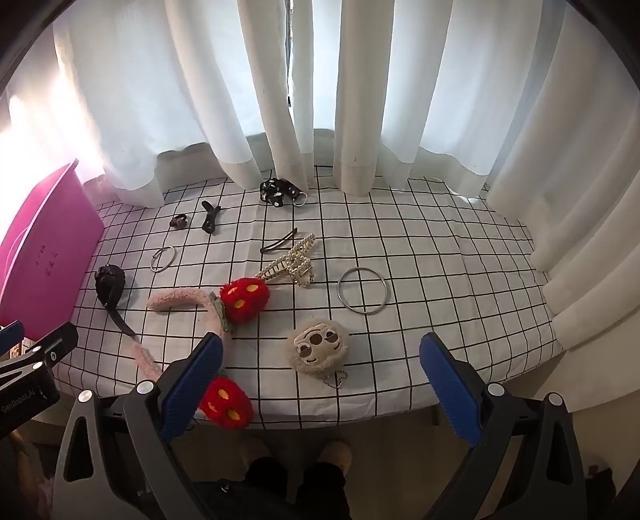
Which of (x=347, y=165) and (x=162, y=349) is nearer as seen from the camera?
(x=162, y=349)

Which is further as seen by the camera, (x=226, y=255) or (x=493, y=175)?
(x=493, y=175)

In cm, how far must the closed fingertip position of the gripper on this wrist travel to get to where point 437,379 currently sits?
6.3

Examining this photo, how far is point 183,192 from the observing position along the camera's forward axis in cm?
44.2

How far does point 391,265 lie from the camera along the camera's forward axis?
1.191 ft

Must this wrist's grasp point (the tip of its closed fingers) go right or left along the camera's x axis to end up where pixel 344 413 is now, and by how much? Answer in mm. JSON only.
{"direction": "right", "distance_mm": 27}

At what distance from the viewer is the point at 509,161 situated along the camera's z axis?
352 mm

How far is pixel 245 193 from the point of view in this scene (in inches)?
17.12

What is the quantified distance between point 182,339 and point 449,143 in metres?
0.582

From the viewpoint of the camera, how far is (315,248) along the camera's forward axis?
0.374 metres

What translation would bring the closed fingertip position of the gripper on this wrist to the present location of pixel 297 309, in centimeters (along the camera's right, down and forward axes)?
(-3.2, 1.2, 19.4)

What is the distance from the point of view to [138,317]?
0.301 meters

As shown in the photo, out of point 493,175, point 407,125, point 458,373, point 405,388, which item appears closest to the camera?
point 458,373

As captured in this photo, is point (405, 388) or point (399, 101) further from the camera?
point (399, 101)

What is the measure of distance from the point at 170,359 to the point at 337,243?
0.303 metres

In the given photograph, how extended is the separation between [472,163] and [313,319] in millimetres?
419

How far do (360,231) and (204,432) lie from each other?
1.032 m

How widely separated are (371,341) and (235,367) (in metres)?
0.176

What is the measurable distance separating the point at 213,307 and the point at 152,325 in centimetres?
12.2

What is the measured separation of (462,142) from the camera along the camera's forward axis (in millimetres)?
377

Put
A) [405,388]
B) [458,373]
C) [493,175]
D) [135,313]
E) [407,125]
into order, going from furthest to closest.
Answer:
[493,175]
[407,125]
[135,313]
[405,388]
[458,373]

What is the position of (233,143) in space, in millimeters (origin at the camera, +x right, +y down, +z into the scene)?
(-143, -211, 341)

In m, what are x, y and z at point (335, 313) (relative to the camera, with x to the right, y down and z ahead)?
(0.019, 0.054, 0.322)

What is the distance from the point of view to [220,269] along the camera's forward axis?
350mm

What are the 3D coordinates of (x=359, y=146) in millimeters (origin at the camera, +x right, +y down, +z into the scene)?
(58, -195, 340)

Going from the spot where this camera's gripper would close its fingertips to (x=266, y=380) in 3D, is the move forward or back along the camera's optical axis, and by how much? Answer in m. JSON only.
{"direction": "forward", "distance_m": 0.145}

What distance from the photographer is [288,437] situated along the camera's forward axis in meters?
0.833
